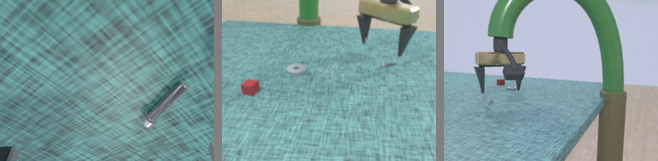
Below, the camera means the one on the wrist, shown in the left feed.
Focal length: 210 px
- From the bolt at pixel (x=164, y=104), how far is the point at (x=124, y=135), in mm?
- 49 millimeters
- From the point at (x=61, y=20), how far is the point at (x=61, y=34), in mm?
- 8 millimeters
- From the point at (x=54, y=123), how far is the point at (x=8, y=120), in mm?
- 31 millimeters
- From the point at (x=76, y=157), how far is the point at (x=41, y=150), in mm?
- 30 millimeters
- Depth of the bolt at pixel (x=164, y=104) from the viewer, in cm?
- 12.9 centimeters
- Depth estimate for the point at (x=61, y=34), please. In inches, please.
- 4.1 inches
